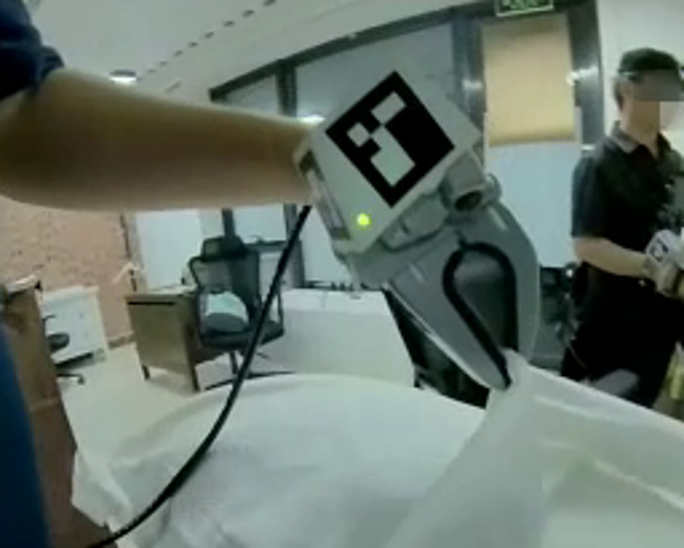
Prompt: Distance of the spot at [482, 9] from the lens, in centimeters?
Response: About 254.0 centimeters.

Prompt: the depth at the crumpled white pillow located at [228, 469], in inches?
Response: It's 12.3 inches away.

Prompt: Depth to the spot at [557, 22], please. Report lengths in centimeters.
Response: That's 230.8 centimeters.

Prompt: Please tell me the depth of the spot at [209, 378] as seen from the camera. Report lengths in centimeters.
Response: The depth is 297.2 centimeters.

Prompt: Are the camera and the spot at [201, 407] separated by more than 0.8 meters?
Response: No.

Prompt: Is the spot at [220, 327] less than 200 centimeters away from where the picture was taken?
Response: No.

